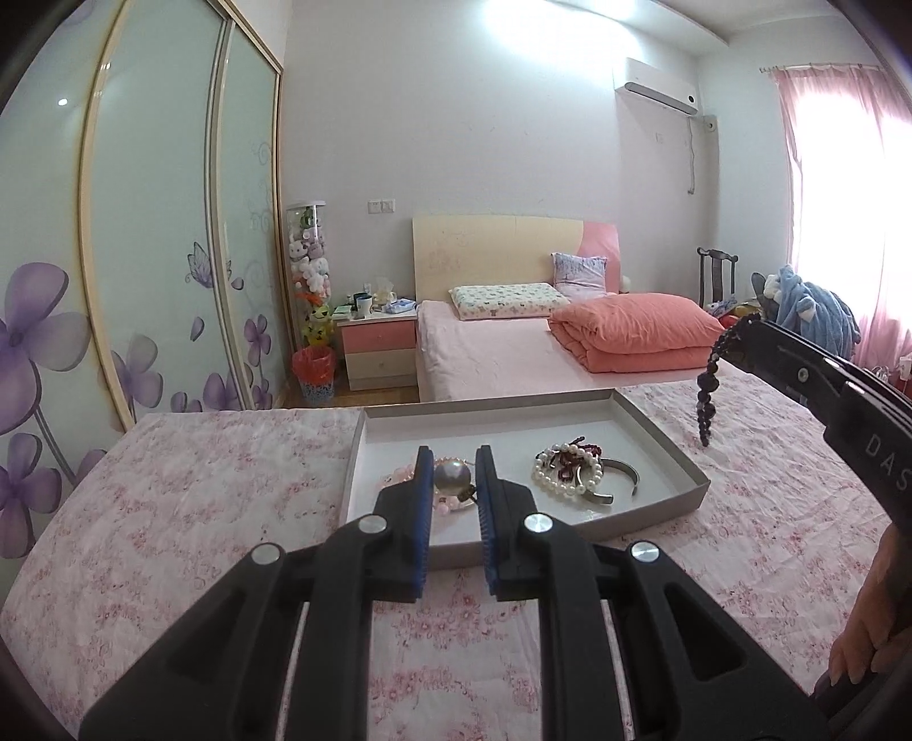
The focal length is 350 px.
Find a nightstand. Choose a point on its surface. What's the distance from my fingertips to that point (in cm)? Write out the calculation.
Where the fingertips would meet: pixel (453, 463), depth: about 13.1 cm
Nightstand: pixel (378, 343), depth: about 200.3 cm
Forward = object depth - fingertip depth = 200.3 - 13.1 = 187.2 cm
Right of the fingertips: about -44.4 cm
Down from the fingertips: about -20.0 cm
Total distance = sqrt(forward^2 + right^2 + down^2) = sqrt(187.2^2 + (-44.4)^2 + (-20.0)^2) = 193.4 cm
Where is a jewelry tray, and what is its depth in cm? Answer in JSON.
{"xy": [517, 428], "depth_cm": 40.9}
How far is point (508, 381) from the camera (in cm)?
122.8
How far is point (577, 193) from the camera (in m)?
2.16
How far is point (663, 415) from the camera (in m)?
0.42
